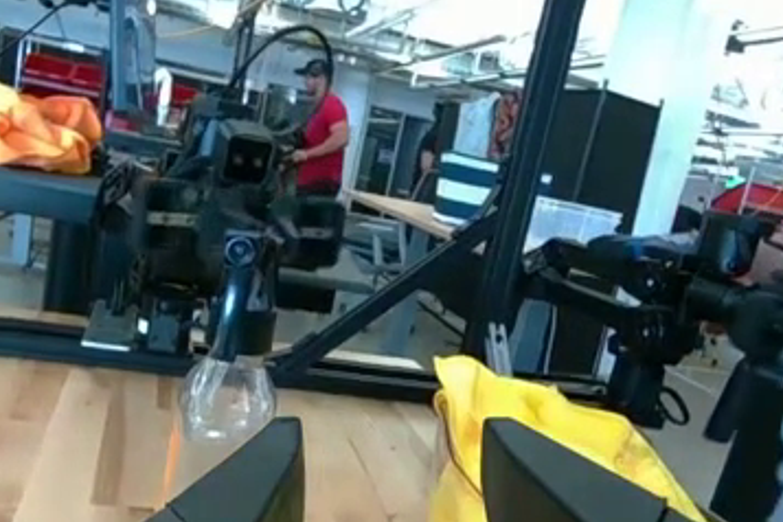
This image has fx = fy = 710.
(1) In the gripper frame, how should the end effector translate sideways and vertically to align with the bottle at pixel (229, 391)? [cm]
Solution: Left by 5.6 centimetres, down by 8.2 centimetres.
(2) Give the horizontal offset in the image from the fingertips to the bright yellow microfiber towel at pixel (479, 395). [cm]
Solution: Right by 9.3 centimetres.
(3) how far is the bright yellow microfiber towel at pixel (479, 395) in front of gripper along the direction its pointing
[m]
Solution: 0.359 metres.
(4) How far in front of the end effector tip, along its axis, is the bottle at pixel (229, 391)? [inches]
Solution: 7.6 inches.
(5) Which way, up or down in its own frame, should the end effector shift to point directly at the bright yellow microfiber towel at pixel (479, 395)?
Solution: Down.
